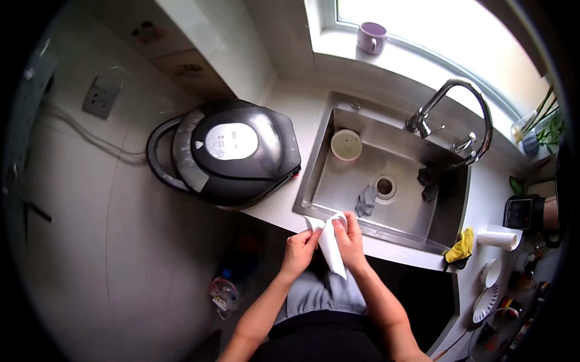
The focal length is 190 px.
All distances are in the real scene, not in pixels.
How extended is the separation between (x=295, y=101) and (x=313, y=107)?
7.2 centimetres

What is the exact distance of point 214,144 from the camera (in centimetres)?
42.0

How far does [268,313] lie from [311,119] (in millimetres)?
596

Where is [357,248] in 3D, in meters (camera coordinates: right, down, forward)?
(0.149, 0.145, 0.346)

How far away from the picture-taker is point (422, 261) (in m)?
0.45

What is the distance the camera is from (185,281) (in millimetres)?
804

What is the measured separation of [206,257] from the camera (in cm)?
93.5

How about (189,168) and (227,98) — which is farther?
(227,98)

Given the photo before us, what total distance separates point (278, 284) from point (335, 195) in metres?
0.52

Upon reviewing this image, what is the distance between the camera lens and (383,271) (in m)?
1.57

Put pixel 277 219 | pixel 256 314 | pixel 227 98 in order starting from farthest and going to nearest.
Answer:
pixel 277 219 → pixel 227 98 → pixel 256 314

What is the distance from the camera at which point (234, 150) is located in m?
0.43

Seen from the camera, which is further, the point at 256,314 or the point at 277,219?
the point at 277,219

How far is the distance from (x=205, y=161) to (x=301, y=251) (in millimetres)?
295

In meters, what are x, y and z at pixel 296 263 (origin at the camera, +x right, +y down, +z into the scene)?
(0.022, 0.175, 0.356)

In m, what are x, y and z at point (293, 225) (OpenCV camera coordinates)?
(0.024, 0.146, 0.568)

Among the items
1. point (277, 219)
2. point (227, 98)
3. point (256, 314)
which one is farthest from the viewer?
point (277, 219)

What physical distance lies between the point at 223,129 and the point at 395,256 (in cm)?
62.4

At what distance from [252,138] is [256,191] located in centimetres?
13.7

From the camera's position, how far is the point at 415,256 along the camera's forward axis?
46.5 centimetres

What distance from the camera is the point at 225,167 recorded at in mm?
419

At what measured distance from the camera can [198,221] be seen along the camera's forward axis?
766 mm
